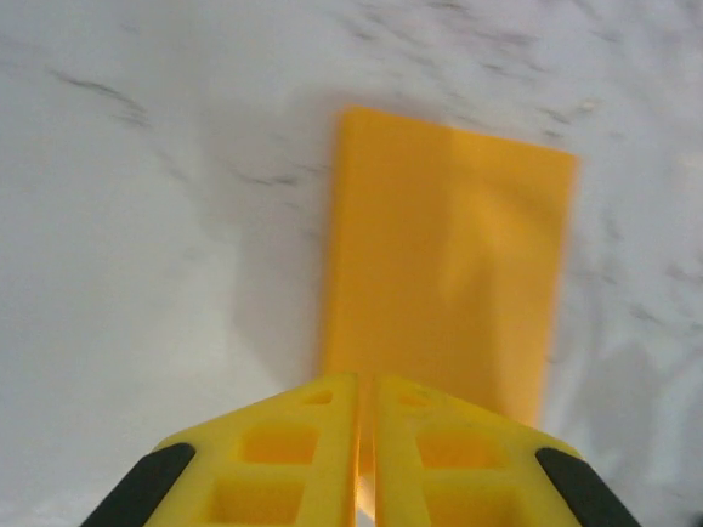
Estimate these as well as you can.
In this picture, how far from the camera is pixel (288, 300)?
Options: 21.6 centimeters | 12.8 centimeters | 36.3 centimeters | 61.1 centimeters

12.8 centimeters

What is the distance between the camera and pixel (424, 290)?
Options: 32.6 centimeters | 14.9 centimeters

14.9 centimeters

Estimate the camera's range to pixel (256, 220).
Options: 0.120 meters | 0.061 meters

0.120 meters

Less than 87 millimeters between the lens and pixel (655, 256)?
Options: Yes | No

No

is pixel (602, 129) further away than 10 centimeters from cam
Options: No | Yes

Yes

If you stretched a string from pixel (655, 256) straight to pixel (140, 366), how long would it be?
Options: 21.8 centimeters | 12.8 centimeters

21.8 centimeters

